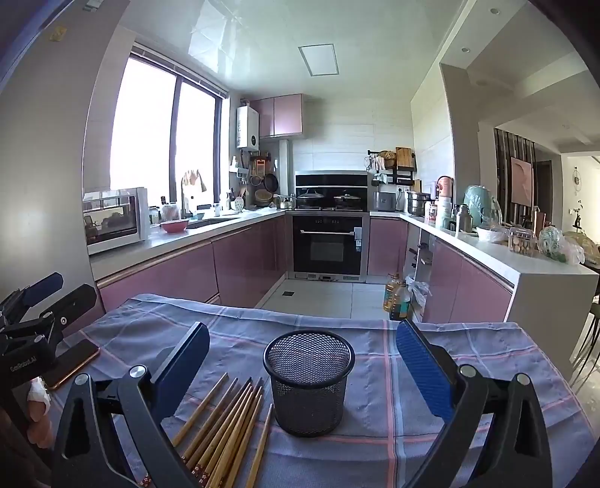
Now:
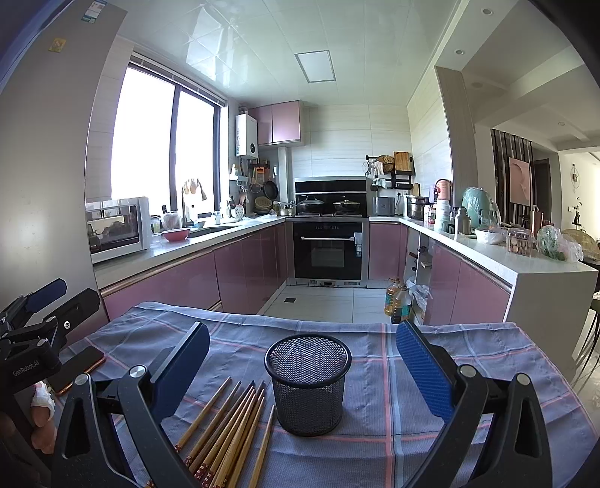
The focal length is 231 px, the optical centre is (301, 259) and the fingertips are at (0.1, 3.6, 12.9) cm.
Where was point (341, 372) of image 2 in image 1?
[344, 371]
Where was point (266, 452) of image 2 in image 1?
[263, 452]
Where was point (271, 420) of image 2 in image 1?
[269, 419]
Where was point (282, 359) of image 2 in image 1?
[281, 356]
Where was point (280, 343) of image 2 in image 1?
[279, 339]
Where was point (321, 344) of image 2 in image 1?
[322, 341]
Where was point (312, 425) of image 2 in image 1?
[312, 425]
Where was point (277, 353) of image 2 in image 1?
[276, 350]
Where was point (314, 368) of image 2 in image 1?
[314, 366]
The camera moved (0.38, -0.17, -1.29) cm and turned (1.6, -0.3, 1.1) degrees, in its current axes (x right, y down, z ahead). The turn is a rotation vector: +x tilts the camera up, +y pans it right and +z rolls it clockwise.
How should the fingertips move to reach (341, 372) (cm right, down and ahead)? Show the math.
In image 1: (344, 371)
Lens distortion: too large to triangulate
Depth by eye ≈ 19.1 cm
Right of the camera ≈ 3.7 cm
Down from the camera ≈ 10.2 cm
From the fingertips = (right, down, depth) - fingertips = (3.7, 10.2, 19.1) - (0.1, 3.6, 12.9) = (3.6, 6.6, 6.2) cm
Between the fingers? no
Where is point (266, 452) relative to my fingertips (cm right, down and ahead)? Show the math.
In image 1: (263, 452)
Lens distortion: significant, but it mostly cancels in the depth
With the camera's turn undone = (263, 452) rotated by (-1.6, 0.3, -1.1) degrees = (267, 464)
Disparity in y = 464 - 452 = 12 px
Pixels from centre = 464 - 259 = 205 px
Depth = (focal length × move down - pixels from centre × move ahead) / disparity = (231 × (-0.17) - 205 × (-1.29)) / 12 = (-39.27 - (-264.45)) / 12 = 225.18 / 12 = 18.8 cm
Right of the camera ≈ -3.9 cm
Down from the camera ≈ 21.3 cm
From the fingertips = (right, down, depth) - fingertips = (-3.9, 21.3, 18.8) - (0.1, 3.6, 12.9) = (-4.0, 17.7, 5.9) cm
Between the fingers? no
